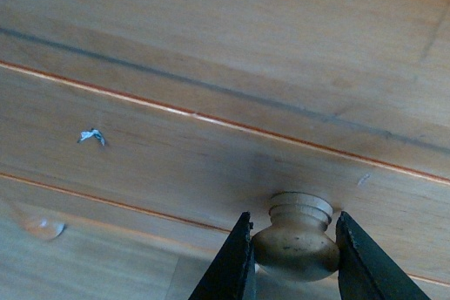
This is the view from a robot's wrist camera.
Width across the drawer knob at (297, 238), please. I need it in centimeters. 1.9 centimeters
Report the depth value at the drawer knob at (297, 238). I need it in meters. 0.084 meters
